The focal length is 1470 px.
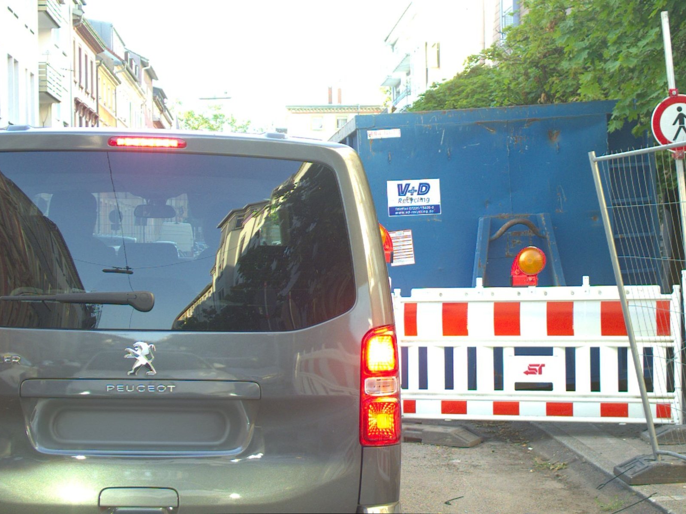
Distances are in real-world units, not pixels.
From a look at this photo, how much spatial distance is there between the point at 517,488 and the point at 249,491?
4660 mm

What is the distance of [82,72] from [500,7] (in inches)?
671

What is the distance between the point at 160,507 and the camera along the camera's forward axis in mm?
4809

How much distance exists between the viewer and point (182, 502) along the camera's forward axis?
4.82 metres

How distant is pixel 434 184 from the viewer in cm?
1237

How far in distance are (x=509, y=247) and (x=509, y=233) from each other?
12cm

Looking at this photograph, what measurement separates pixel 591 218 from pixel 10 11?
31.9 m

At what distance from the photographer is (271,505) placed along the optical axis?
4843mm

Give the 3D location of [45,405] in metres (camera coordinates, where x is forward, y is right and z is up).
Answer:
(4.74, -0.96, -0.48)

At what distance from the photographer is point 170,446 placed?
15.6 ft

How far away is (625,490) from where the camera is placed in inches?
348

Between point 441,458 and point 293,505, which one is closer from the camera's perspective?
point 293,505

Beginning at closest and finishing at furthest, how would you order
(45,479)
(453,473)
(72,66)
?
(45,479)
(453,473)
(72,66)

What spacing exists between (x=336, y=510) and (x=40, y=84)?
44480 mm

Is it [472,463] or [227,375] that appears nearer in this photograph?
[227,375]

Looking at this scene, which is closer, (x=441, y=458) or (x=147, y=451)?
(x=147, y=451)

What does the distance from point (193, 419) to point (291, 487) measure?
39cm

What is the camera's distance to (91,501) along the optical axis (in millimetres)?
4753

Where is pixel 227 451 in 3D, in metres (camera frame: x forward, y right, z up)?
(4.74, -0.37, -0.62)

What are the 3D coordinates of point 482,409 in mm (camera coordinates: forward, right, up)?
(10922, 1034, -1127)

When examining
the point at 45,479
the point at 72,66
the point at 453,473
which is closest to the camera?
the point at 45,479

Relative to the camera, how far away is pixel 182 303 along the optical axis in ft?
15.7

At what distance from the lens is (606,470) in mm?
9551
